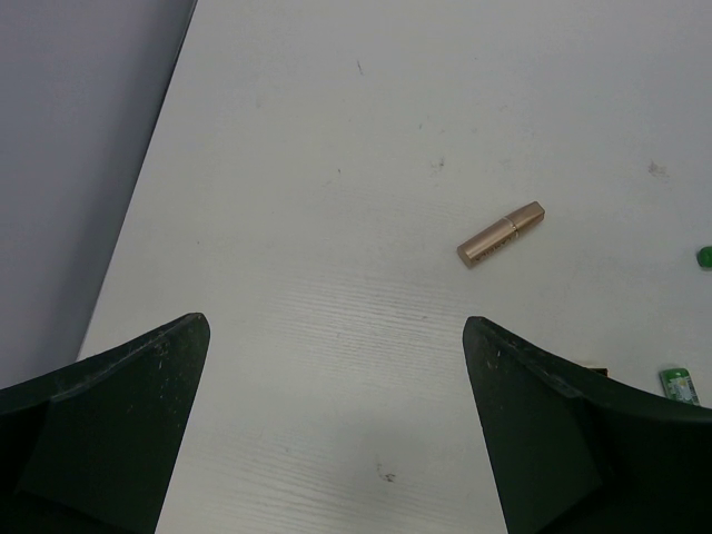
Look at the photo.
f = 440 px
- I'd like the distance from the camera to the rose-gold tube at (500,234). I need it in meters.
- 0.365 m
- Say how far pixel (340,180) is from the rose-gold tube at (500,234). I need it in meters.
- 0.151 m
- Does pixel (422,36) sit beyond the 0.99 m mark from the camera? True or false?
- false
